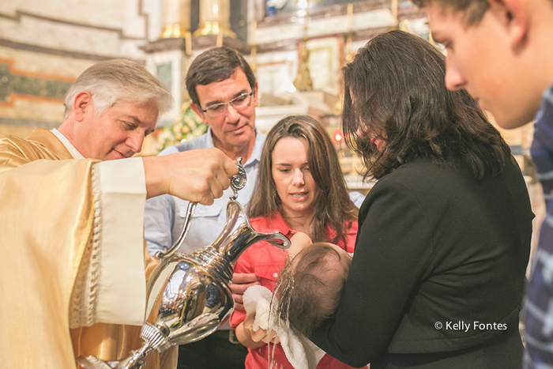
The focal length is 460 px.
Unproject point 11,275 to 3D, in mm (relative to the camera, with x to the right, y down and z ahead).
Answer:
(-627, 215, 1081)

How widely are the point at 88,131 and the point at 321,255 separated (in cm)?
104

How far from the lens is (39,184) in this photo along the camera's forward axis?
1107 millimetres

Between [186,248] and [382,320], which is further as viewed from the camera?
[186,248]

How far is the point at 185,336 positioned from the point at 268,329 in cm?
32

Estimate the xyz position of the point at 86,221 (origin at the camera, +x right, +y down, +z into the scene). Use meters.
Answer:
(-0.44, 0.09, 1.07)

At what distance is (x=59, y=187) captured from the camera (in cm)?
109

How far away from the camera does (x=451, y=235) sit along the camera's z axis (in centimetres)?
106

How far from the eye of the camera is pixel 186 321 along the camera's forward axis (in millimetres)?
1013

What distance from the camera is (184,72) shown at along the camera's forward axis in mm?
7668

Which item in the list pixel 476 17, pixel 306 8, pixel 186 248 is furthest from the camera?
pixel 306 8

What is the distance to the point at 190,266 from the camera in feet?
3.40

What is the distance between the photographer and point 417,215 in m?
1.05

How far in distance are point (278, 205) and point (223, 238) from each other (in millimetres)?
1158

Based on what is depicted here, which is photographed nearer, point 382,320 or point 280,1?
point 382,320

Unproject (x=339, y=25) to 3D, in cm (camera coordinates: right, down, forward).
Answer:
(104, -264, 760)

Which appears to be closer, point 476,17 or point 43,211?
point 476,17

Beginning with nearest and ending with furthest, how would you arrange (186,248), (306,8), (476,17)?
(476,17) → (186,248) → (306,8)

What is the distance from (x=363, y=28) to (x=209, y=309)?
23.4 ft

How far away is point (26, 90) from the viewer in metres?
7.71

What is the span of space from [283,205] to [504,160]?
1.21 metres

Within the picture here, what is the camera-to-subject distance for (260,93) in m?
5.99

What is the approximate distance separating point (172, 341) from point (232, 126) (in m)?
1.77
